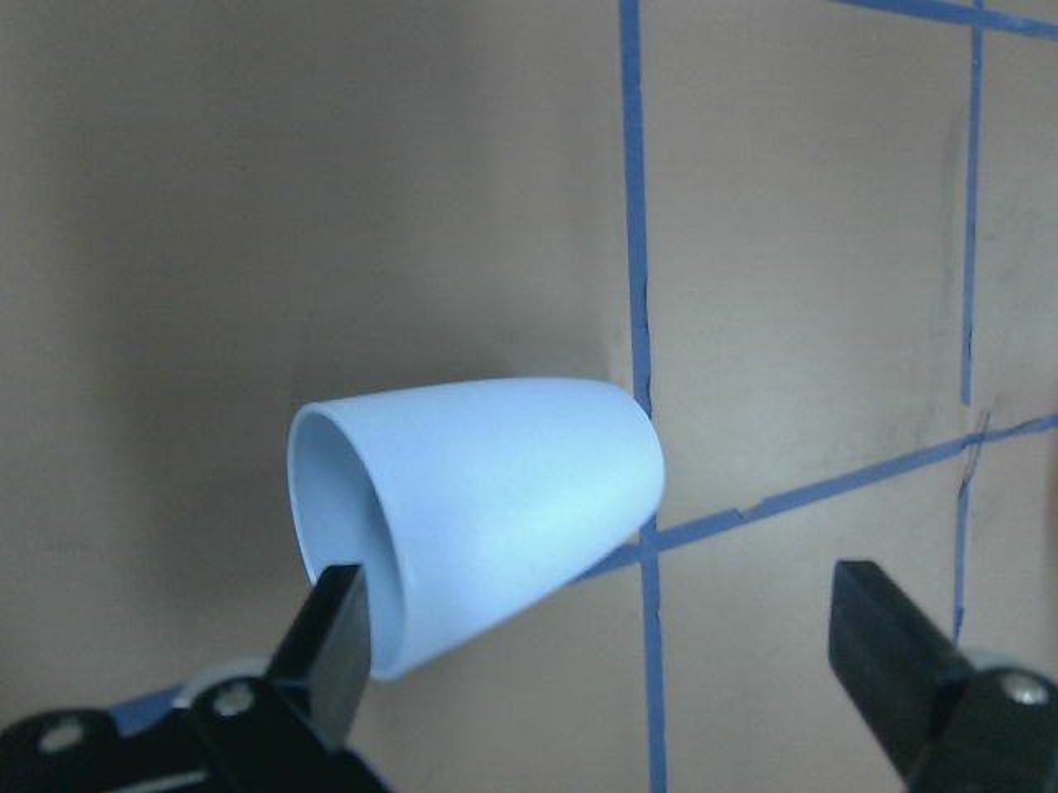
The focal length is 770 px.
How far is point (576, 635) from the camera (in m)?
0.325
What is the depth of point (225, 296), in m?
0.237
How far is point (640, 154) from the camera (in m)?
0.310
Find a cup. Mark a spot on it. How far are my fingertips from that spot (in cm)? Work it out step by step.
Where the fingertips would meet: pixel (598, 581), depth ≈ 15.9 cm
Cup: pixel (480, 494), depth ≈ 21.3 cm
Forward = object depth - fingertip depth = 21.3 - 15.9 = 5.4 cm
Right of the fingertips ≈ -2.9 cm
Down from the fingertips ≈ -1.1 cm
Distance = sqrt(forward^2 + right^2 + down^2) = sqrt(5.4^2 + (-2.9)^2 + (-1.1)^2) = 6.2 cm
